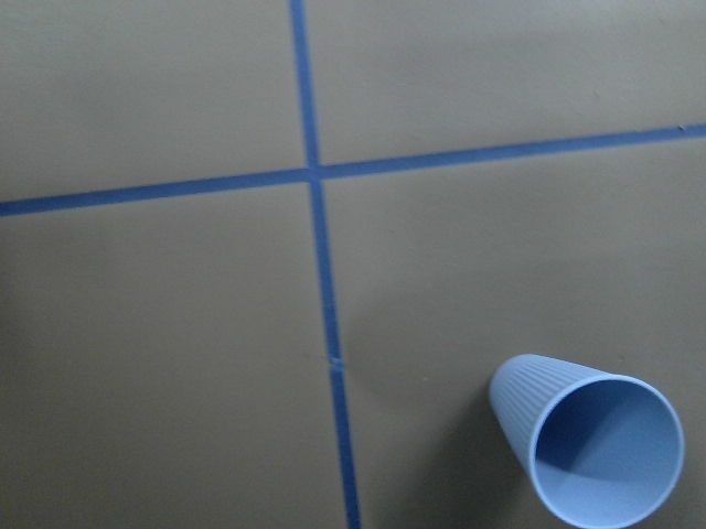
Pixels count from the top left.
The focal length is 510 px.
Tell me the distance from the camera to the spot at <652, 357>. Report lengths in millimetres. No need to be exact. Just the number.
374

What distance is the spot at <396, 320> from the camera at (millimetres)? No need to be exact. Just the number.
363

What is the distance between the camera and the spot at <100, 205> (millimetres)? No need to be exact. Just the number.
348

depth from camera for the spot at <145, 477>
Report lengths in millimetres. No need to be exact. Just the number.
357

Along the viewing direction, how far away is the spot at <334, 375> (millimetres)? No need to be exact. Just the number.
362

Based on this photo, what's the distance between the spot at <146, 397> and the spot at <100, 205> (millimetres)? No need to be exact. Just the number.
135

